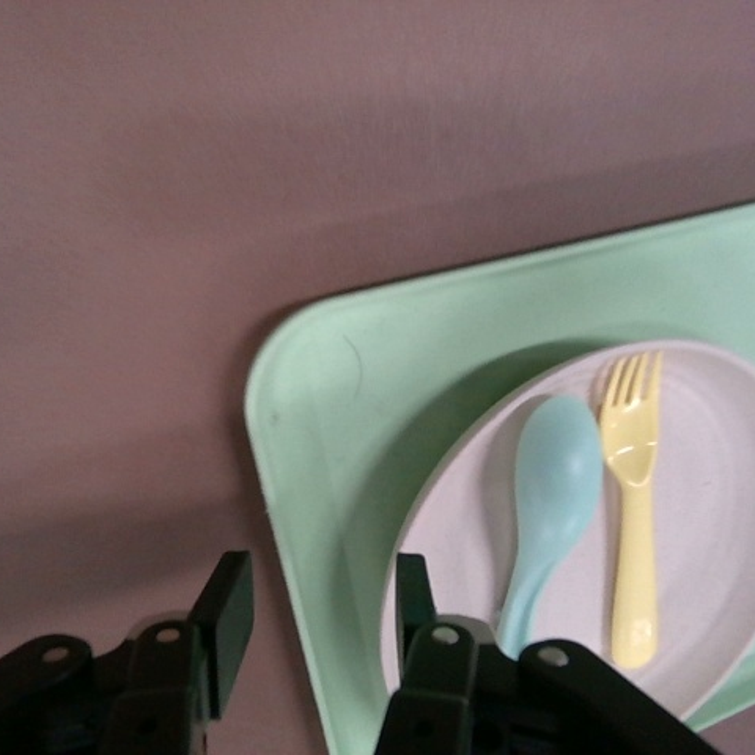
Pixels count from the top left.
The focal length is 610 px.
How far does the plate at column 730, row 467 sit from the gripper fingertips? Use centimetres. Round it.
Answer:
20 centimetres
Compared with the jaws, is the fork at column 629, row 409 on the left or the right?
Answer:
Right
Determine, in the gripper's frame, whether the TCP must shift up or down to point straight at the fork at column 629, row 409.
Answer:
Up
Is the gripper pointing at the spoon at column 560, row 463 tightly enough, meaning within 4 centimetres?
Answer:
Nope
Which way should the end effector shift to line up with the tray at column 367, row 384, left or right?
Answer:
Right
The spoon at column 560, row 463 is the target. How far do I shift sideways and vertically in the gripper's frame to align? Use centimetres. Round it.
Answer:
Right: 8 centimetres; up: 3 centimetres
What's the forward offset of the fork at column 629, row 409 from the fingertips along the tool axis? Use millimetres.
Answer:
75 millimetres
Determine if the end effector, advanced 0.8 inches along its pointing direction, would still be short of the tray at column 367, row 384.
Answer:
Yep
